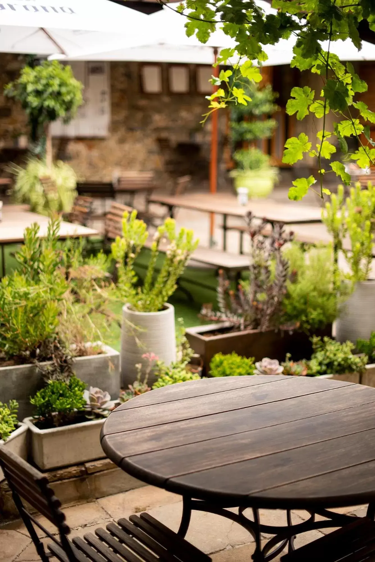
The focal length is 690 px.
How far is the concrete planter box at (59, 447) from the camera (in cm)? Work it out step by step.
Opposite edges: (24, 420), (104, 421)
Real span: about 37.7 cm
Span in pixels = sqrt((104 - 24)^2 + (421 - 420)^2) = 80 px
Distance from the camera = focal length * real span / span in pixels = 690 * 37.7 / 80 = 325.2 cm
